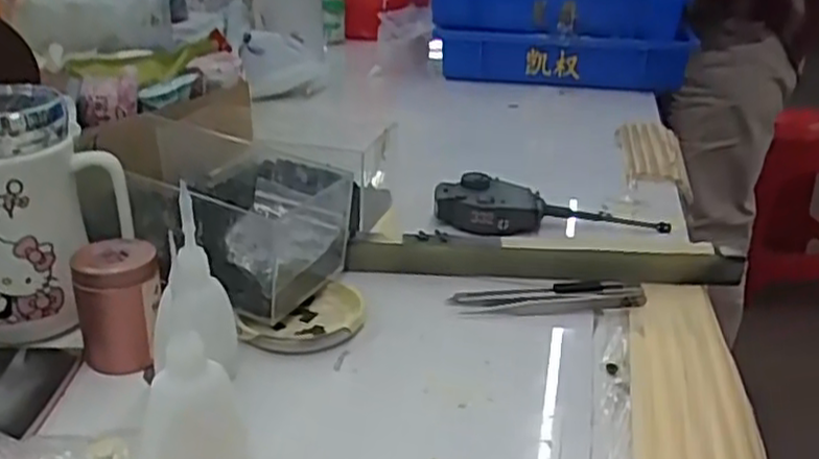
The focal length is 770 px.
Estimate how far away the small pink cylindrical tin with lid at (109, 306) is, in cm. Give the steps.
Endpoints: (111, 239), (129, 374)
Physical span ≈ 7.7 cm
Span in the image = √((129 − 111)² + (374 − 239)²) = 136 px
Depth = focal length × physical span / span in the image = 770 × 7.7 / 136 = 43.6 cm
